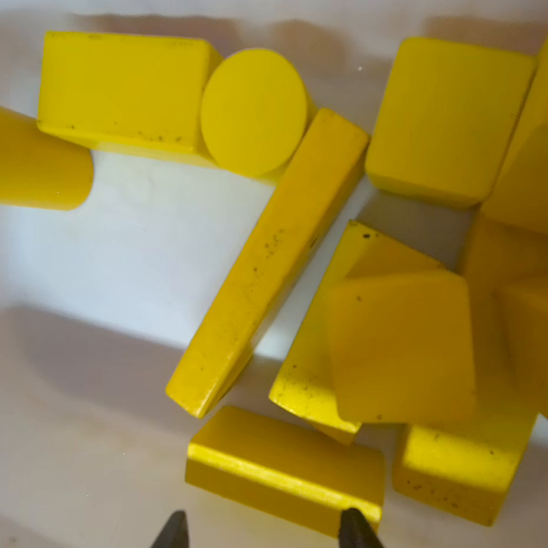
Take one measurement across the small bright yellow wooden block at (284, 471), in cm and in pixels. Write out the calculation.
True size ≈ 5.9 cm
Edge pixels: (190, 442), (383, 502)
Size in the image = sqrt((383 - 190)^2 + (502 - 442)^2) = 202 px
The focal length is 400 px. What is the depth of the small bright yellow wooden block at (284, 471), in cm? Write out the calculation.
Depth = focal length * true size / size in the image = 400 * 5.9 / 202 = 11.7 cm
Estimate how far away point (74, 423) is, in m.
0.165
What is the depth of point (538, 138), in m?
0.079
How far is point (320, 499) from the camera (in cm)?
11.5
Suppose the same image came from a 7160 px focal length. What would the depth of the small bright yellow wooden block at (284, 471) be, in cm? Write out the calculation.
Depth = focal length * true size / size in the image = 7160 * 5.9 / 202 = 209.1 cm
